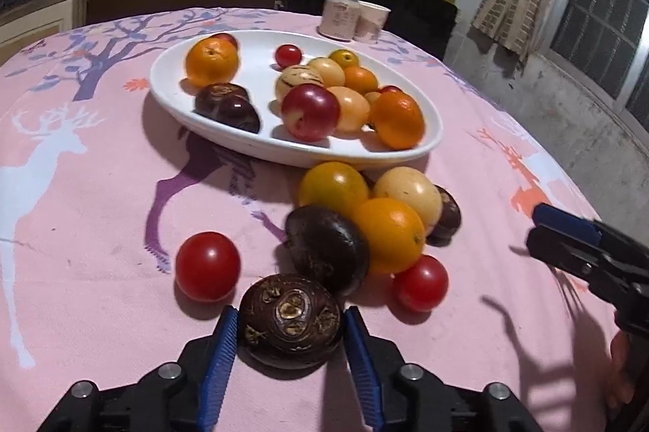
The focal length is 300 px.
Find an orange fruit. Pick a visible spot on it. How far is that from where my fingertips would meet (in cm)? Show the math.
Where the fingertips would meet: at (289, 320), depth ≈ 13.1 cm
Orange fruit: at (393, 230), depth ≈ 12.2 cm
Ahead = object depth - fingertip depth = 12.2 - 13.1 = -0.9 cm
Right of the fingertips ≈ 4.4 cm
Down from the fingertips ≈ -3.9 cm
Distance = sqrt(ahead^2 + right^2 + down^2) = sqrt((-0.9)^2 + 4.4^2 + (-3.9)^2) = 5.9 cm
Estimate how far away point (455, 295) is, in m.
0.156
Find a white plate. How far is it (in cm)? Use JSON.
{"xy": [273, 144], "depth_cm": 15.1}
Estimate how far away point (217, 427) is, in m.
0.097
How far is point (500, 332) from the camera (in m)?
0.143
